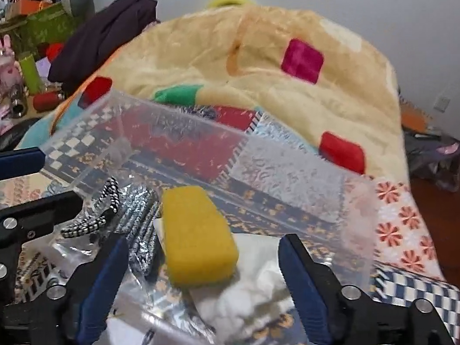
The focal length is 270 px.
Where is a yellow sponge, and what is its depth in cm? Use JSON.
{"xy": [200, 248], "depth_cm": 13.6}
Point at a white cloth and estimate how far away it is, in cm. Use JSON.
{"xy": [236, 307], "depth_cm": 14.2}
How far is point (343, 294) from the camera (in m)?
0.07
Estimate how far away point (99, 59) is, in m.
0.66
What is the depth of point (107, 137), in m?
0.26
